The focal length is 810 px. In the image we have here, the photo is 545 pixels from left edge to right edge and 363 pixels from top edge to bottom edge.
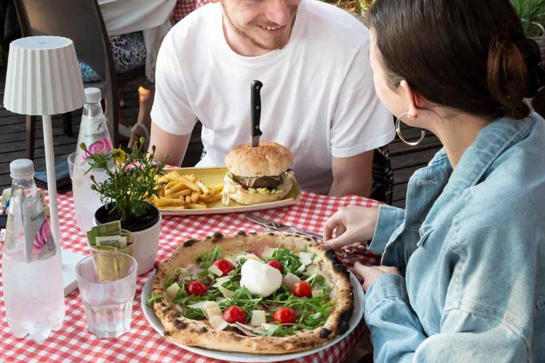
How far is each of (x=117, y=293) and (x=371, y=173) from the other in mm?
1055

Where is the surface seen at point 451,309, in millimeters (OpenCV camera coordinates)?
(282, 202, 1310)

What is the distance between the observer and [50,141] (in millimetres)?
1537

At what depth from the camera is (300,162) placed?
7.85 feet

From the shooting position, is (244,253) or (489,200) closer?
(489,200)

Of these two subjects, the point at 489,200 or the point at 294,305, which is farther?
the point at 294,305

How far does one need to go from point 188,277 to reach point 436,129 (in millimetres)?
575

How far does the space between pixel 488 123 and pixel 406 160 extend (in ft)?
9.57

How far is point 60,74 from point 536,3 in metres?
4.09

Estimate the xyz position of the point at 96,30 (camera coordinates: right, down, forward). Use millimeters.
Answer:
(-811, -692, 3676)

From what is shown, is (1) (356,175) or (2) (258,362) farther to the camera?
(1) (356,175)

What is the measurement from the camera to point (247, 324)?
5.01 feet

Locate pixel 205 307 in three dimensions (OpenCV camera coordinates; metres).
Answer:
(-0.13, 0.24, 1.55)

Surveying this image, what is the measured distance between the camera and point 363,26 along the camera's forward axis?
2326 millimetres

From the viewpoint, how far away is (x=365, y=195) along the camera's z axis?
2.34 meters

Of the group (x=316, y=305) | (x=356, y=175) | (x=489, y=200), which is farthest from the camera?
(x=356, y=175)

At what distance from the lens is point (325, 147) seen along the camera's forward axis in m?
2.37

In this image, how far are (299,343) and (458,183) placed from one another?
395 mm

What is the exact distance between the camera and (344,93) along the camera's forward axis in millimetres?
2275

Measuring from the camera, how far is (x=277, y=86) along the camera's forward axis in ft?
7.57

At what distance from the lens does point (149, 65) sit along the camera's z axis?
418 cm

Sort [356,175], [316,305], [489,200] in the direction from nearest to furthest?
[489,200]
[316,305]
[356,175]

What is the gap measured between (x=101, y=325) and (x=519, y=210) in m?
0.76
